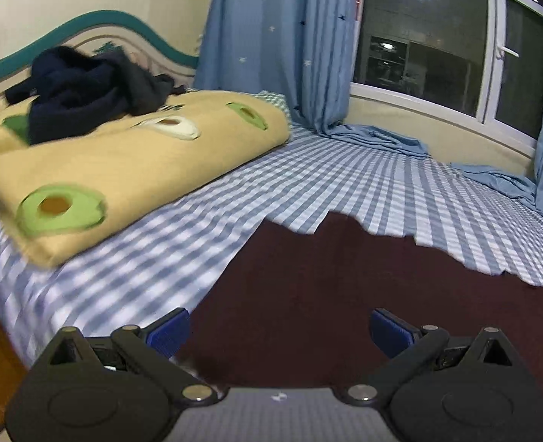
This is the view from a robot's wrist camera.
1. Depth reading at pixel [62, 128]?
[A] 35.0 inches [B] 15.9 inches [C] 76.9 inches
[B] 15.9 inches
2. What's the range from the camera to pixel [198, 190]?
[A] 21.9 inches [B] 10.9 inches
[A] 21.9 inches
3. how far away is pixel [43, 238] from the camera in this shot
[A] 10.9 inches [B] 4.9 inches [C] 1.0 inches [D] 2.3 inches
[A] 10.9 inches
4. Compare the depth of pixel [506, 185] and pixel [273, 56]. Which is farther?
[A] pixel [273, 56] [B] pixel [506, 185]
[A] pixel [273, 56]
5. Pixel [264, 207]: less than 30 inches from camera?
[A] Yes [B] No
[A] Yes
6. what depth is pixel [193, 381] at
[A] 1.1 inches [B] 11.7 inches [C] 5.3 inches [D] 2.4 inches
[D] 2.4 inches
